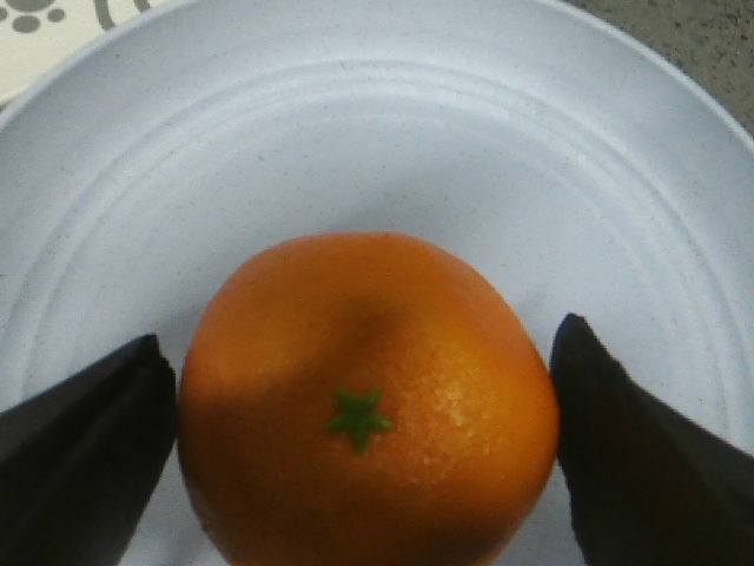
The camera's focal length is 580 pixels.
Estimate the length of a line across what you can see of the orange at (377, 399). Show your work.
True span ≈ 6.3 cm
Endpoints: (179, 399), (555, 399)
Apparent span = 555 - 179 = 376 px
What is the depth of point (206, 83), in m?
0.162
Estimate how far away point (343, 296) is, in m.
0.091
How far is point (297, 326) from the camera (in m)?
0.089
